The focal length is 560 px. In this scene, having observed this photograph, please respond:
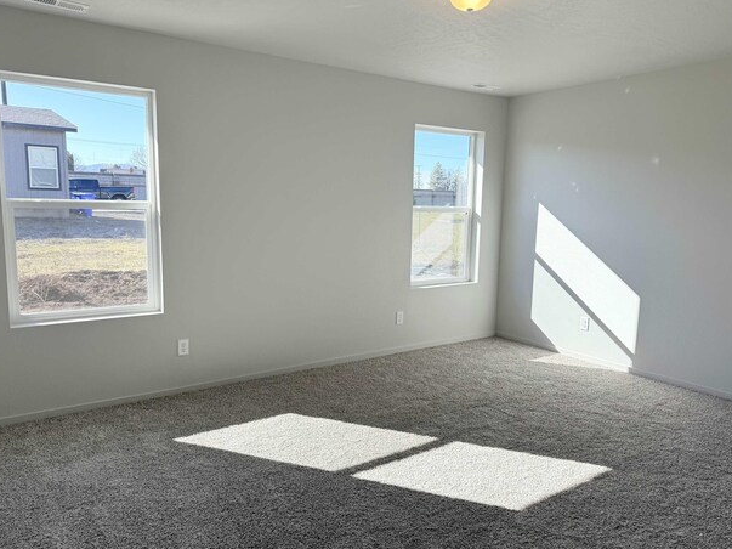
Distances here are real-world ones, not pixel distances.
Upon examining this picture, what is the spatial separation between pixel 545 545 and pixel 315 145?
10.6 ft

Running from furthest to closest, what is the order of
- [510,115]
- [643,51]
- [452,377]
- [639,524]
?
[510,115], [452,377], [643,51], [639,524]

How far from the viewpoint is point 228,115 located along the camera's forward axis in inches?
156

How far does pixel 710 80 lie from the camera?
3.98m

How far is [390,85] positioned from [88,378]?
3.24 m

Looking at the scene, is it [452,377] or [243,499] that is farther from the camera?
[452,377]

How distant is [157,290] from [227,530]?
6.61ft

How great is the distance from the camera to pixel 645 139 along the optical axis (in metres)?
4.43

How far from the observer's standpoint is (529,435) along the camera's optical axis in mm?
3351

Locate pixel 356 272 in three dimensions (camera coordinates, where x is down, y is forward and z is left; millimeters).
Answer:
(-16, 4775, 82)

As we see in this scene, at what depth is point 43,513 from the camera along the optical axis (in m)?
2.46

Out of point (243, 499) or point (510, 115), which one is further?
point (510, 115)

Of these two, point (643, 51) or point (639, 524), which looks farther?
point (643, 51)

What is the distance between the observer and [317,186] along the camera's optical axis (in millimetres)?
4448

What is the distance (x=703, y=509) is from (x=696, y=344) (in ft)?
6.51

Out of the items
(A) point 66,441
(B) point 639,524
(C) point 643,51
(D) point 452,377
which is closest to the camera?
(B) point 639,524

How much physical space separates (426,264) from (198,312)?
7.47 ft

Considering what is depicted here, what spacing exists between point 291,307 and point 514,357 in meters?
2.09

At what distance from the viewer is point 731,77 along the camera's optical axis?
3873mm

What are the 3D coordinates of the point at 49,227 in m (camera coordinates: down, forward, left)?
(-0.29, 3.50, 1.98)

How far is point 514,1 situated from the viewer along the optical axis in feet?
9.45

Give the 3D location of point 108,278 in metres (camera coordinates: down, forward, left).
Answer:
(0.03, 3.75, 1.73)

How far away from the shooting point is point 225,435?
10.8ft
